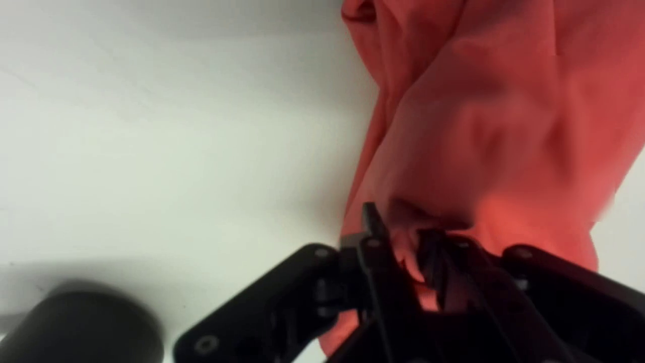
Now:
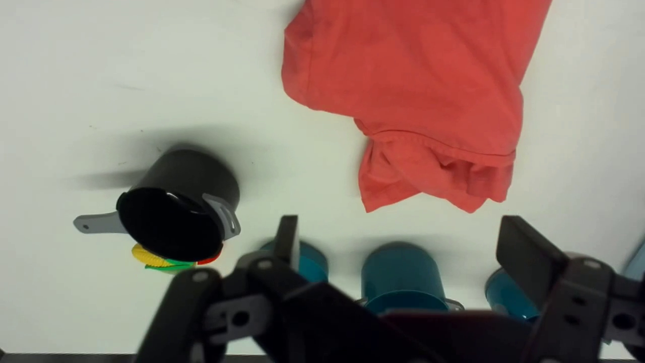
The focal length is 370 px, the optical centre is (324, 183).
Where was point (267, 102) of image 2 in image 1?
[204, 231]
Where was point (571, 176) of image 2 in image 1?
hidden
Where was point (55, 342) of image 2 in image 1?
out of view
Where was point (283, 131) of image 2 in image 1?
[230, 269]
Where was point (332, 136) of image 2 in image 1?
hidden
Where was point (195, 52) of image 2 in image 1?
[90, 162]
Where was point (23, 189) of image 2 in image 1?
out of view
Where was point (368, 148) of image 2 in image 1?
hidden
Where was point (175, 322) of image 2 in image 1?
on the gripper
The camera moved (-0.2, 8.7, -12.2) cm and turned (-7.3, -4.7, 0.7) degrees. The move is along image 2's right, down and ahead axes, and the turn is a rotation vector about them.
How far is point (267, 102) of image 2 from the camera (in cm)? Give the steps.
Same point in image 1: (204, 231)
Lens distortion: small
With the camera's turn undone = (204, 231) rotated by (7.3, 4.7, -0.7) degrees = (238, 184)
Parallax in y = 184 - 102 = 82 px
Pixels from centre = 184 - 183 = 1 px
Depth = (focal length × move down - pixels from centre × move ahead) / parallax = (370 × 8.7 - 1 × (-12.2)) / 82 = (3219 - (-12.2)) / 82 = 3231.2 / 82 = 39.4 cm
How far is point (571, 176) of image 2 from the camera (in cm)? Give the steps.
Same point in image 1: hidden, so can't triangulate
Depth by eye ≈ 43.2 cm
